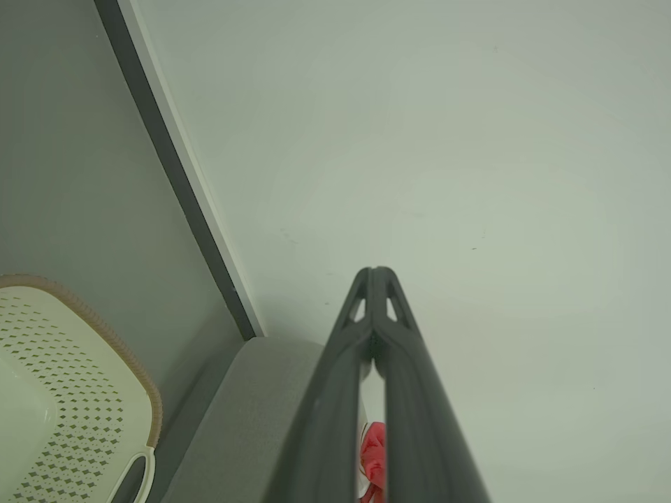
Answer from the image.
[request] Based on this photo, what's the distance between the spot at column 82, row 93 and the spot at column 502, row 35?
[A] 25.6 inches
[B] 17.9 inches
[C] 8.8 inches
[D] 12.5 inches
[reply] [A] 25.6 inches
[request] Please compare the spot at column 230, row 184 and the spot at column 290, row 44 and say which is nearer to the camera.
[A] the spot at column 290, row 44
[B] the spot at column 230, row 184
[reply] [A] the spot at column 290, row 44
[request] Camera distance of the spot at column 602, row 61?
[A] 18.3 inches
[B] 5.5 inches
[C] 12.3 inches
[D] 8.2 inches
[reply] [A] 18.3 inches
